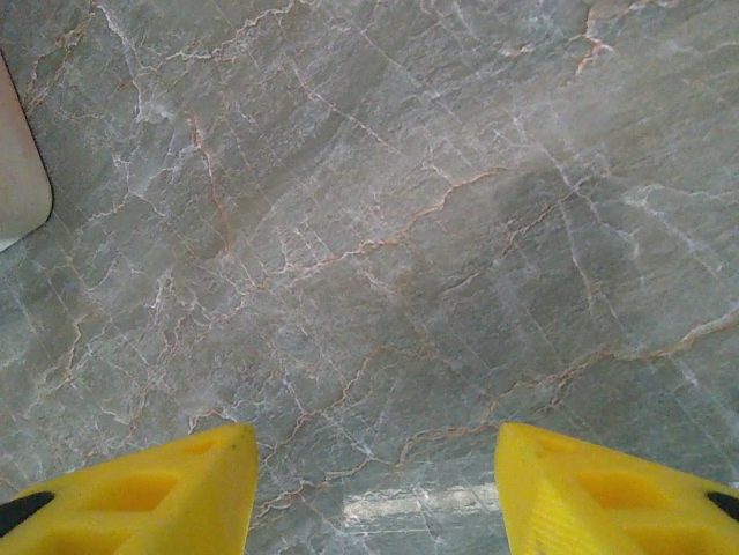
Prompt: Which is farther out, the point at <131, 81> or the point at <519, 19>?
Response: the point at <131, 81>

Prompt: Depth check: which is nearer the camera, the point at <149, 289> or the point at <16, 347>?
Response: the point at <149, 289>

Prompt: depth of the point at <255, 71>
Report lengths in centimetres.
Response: ~13 cm

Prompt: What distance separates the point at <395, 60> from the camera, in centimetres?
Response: ~11 cm

